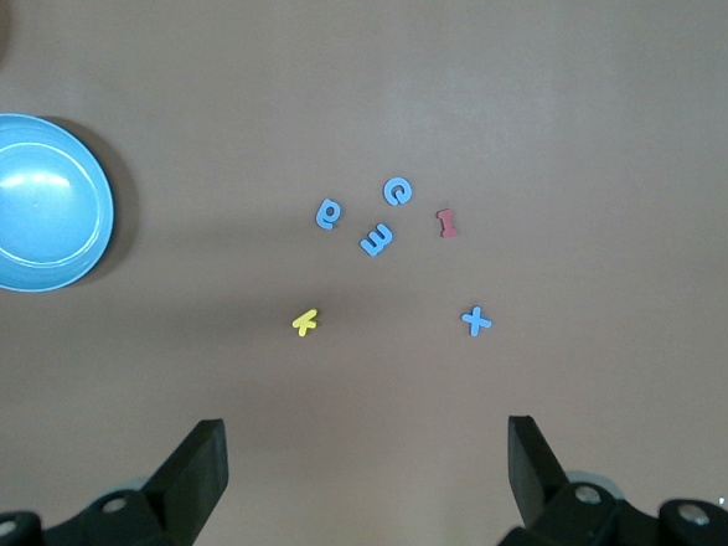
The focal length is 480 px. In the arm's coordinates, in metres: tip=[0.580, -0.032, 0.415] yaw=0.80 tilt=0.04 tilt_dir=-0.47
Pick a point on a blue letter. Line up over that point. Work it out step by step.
Blue letter: pixel (376, 242)
Going straight down, the gripper lands at: (382, 245)
Offset right in the picture ≈ -0.006 m
Offset up in the picture ≈ 0.004 m
Picture right, in the arm's axes = (cos(yaw), sin(yaw)) = (cos(0.80), sin(0.80)) = (0.697, 0.717)
Picture up, in the arm's axes = (-sin(yaw), cos(yaw)) = (-0.717, 0.697)
Move = offset right · picture right + offset up · picture up = -0.006 · (0.697, 0.717) + 0.004 · (-0.717, 0.697) = (-0.007, -0.002) m
Goal = tip + move = (0.580, -0.032) + (-0.007, -0.002) = (0.573, -0.034) m
Length of the move = √((-0.007)² + (-0.002)²) = 0.007 m
Already lined up (within 0.02 m)? 0.007 < 0.02, so yes
